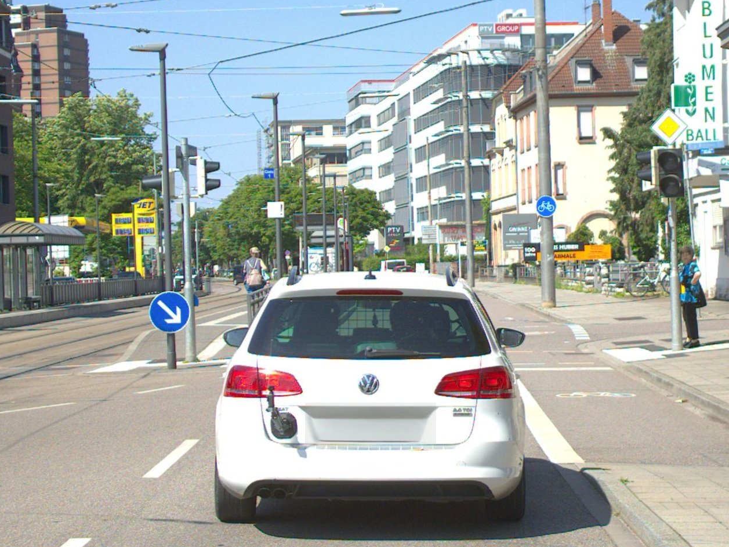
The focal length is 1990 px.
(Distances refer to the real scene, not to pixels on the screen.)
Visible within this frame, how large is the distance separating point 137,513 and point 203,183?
19.3 meters

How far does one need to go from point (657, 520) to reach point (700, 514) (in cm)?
47

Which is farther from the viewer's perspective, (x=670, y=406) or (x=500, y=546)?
(x=670, y=406)

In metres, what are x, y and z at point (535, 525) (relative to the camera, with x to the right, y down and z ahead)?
(0.94, 1.37, 10.87)

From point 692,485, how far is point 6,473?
17.0ft

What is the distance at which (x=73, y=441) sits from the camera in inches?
674

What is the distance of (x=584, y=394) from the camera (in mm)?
22253

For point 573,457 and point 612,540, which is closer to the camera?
point 612,540

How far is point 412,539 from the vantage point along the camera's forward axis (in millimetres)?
10756

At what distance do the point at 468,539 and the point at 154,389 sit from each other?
13.8m

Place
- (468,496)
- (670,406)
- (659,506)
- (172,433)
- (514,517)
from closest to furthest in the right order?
(468,496) < (514,517) < (659,506) < (172,433) < (670,406)

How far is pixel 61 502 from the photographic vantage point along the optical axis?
12.6 metres

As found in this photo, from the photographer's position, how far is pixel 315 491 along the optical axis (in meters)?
10.1

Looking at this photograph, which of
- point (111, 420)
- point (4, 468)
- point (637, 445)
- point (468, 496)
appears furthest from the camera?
point (111, 420)

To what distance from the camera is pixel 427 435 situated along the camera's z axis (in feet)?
33.2

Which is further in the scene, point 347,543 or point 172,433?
point 172,433

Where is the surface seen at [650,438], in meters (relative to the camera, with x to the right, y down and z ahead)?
(2.48, 1.42, 17.19)

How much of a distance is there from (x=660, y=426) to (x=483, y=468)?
8.40m

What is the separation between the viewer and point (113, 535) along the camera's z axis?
11066 mm

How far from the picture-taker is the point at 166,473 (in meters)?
14.2

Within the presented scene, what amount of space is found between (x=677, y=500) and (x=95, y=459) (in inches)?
210

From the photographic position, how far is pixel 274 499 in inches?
408

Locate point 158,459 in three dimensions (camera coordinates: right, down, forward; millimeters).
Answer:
(-1570, 1405, 15107)
